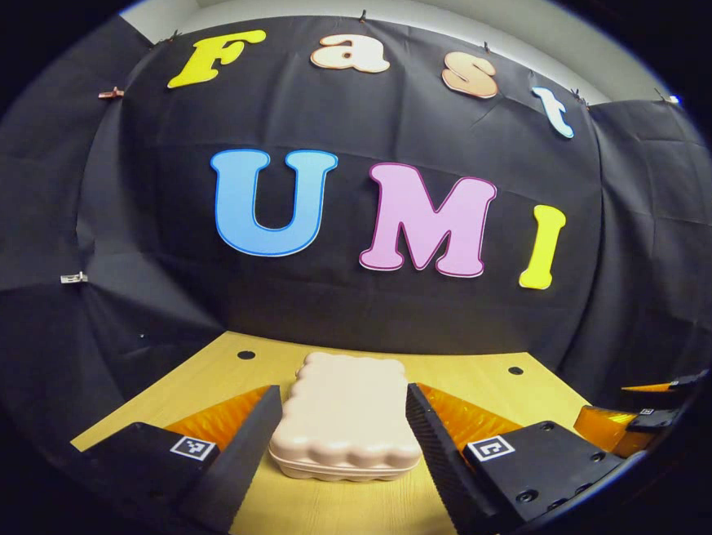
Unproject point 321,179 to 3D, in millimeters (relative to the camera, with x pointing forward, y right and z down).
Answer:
(603, -83, -246)

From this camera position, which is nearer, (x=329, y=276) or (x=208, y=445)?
(x=208, y=445)

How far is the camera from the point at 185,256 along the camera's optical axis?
66.1cm

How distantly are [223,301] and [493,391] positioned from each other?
0.850m

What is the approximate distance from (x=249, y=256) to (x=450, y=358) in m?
0.714

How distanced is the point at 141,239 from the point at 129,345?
40.1 centimetres

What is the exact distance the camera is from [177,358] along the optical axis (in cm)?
66.7

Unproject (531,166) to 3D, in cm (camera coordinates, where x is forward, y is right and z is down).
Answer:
(60.1, 53.2, -34.5)

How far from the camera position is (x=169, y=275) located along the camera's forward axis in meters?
0.687

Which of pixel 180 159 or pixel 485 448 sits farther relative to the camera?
pixel 180 159

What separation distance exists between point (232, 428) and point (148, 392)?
571 millimetres

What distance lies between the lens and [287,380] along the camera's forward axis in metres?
0.595

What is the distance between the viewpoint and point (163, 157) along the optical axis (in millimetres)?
544

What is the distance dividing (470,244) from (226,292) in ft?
2.368

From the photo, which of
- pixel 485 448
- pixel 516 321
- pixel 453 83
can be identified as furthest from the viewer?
pixel 516 321

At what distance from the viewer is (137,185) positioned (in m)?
0.559

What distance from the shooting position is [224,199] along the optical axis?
59.7cm

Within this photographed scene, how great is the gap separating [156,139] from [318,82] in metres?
0.516

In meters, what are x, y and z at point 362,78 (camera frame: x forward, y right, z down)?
(0.543, 0.026, -0.596)

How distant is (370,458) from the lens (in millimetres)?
236

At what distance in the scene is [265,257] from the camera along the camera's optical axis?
668 mm

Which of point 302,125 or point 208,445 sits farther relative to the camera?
point 302,125

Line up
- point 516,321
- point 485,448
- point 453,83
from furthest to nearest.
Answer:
point 516,321 → point 453,83 → point 485,448
